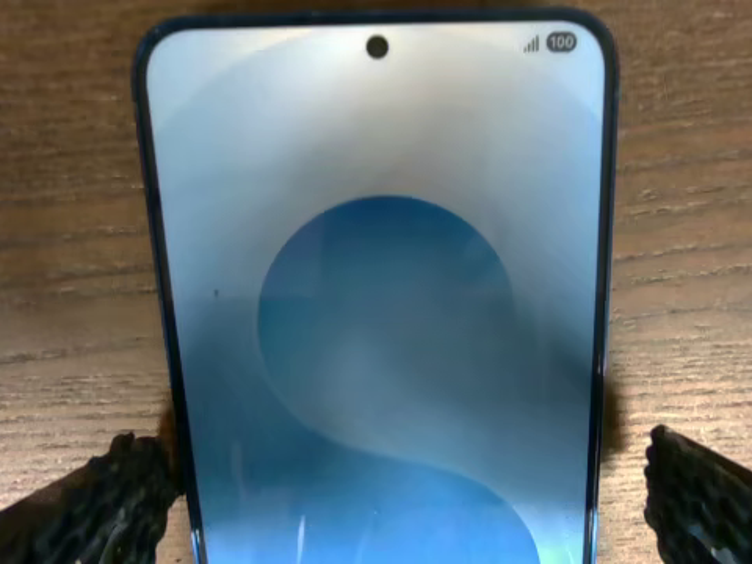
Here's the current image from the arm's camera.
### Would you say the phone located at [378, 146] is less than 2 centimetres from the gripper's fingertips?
no

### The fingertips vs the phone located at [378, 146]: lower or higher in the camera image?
lower

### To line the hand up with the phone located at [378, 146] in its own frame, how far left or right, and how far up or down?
0.5 centimetres to the left, then 5.6 centimetres up

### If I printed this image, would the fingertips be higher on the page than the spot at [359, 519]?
yes

